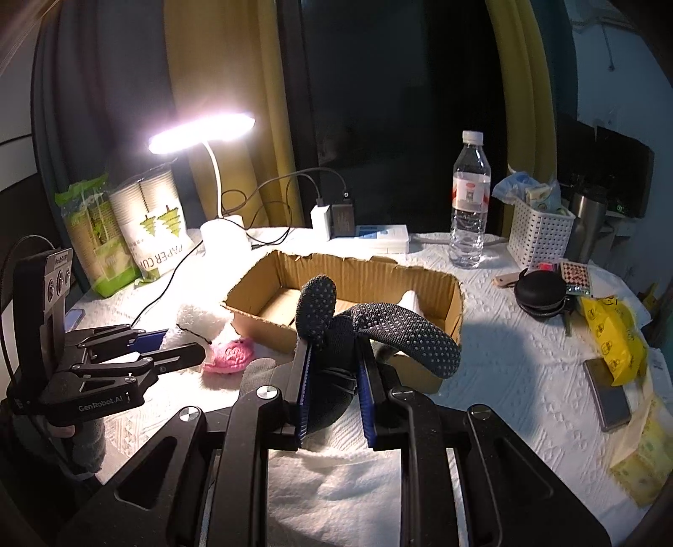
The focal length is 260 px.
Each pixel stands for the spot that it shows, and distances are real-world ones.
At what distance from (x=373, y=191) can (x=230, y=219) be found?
55.0 centimetres

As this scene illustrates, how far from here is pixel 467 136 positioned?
302 mm

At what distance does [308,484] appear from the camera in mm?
169

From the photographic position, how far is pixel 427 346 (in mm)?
115

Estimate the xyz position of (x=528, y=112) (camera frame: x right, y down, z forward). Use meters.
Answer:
(0.674, -0.562, 0.569)

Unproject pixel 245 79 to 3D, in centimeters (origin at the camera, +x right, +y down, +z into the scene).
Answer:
(-20.9, -46.3, 45.9)

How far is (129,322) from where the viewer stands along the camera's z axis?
35.2 cm

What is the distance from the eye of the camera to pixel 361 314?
0.128 meters

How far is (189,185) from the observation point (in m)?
0.609

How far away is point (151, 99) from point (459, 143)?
0.965 m

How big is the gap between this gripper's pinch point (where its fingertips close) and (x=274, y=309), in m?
0.248

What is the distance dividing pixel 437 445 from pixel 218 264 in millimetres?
506

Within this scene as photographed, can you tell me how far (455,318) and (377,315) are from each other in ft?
0.529

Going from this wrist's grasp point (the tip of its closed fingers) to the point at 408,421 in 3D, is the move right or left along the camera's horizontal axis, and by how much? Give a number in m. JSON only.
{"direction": "right", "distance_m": 0.022}

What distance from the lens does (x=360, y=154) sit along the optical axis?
80.0 cm

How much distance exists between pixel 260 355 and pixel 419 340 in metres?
0.235

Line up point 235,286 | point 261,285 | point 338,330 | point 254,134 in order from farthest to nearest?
point 254,134, point 261,285, point 235,286, point 338,330

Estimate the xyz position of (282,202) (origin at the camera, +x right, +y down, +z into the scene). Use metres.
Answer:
(-0.138, -0.201, 0.686)

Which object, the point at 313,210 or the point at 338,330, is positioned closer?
the point at 338,330

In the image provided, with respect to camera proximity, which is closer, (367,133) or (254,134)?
(254,134)

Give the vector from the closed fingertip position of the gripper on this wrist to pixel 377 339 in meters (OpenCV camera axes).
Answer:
(0.020, -0.006, -0.011)

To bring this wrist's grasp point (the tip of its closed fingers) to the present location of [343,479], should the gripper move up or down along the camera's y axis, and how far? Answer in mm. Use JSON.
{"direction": "down", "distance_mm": 133}

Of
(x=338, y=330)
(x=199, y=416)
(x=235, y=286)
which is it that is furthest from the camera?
(x=235, y=286)

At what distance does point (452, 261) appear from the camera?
417 millimetres

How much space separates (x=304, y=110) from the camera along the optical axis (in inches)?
27.78

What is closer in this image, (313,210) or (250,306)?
(250,306)

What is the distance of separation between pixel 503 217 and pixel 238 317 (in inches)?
38.57
